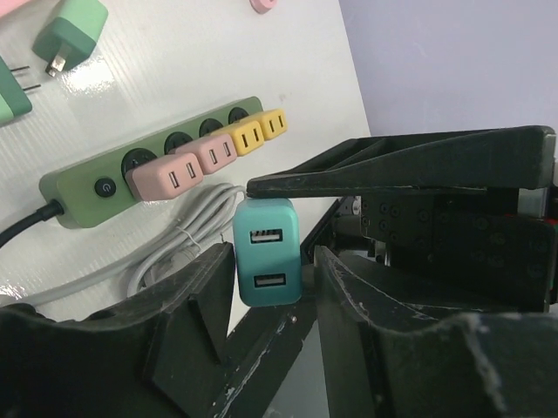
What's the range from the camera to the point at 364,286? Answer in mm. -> 95 mm
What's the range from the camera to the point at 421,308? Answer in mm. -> 141 mm
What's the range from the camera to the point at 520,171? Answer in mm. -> 122 mm
